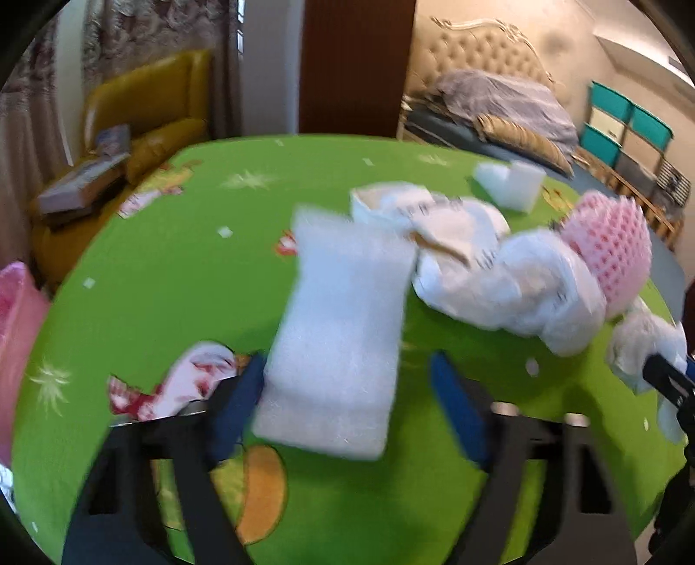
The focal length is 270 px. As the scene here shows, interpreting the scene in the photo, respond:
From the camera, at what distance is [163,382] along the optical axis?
116mm

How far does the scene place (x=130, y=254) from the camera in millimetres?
181

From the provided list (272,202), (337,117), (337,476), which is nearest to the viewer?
(337,476)

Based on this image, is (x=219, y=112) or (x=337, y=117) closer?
(x=337, y=117)

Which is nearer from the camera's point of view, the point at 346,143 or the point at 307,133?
the point at 346,143

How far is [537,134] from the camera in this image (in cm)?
96.9

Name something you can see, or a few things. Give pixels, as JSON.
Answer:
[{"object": "pink bag", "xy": [18, 313]}, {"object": "white foam sheet", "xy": [343, 339]}]

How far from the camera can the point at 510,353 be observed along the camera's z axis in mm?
144

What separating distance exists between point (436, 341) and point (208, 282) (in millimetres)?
154

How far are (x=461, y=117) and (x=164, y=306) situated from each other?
1.650 m

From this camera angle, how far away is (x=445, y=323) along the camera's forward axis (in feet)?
0.520

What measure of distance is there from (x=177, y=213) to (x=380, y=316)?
0.232 metres

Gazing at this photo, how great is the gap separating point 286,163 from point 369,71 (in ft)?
1.486

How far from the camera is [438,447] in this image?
10.8 cm

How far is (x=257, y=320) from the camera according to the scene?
0.151m

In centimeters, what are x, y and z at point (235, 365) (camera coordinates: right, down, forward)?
(-6.1, 4.2, 13.0)

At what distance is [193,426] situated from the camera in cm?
6.1

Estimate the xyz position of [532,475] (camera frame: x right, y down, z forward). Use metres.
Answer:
(0.099, 0.102, 0.091)
